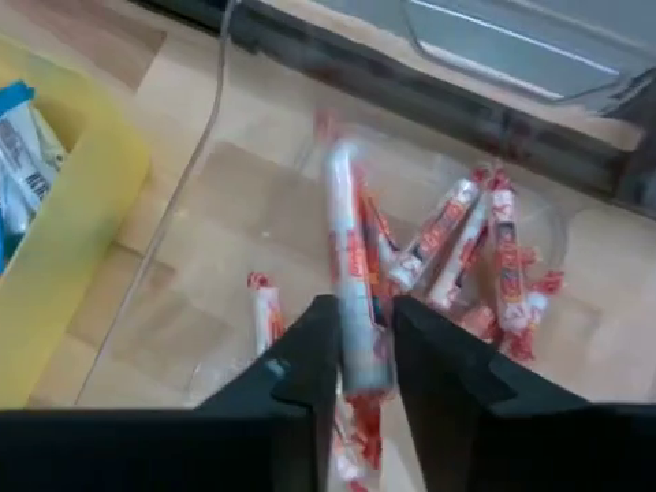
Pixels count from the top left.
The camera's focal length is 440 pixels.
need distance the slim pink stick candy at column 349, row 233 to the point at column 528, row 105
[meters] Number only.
0.154
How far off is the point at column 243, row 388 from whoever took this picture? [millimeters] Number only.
63
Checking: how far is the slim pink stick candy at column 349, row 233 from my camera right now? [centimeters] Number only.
11.6
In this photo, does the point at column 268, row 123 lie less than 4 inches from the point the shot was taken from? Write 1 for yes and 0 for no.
0
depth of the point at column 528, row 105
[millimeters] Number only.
218
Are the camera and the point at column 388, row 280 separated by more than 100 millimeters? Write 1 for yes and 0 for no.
1
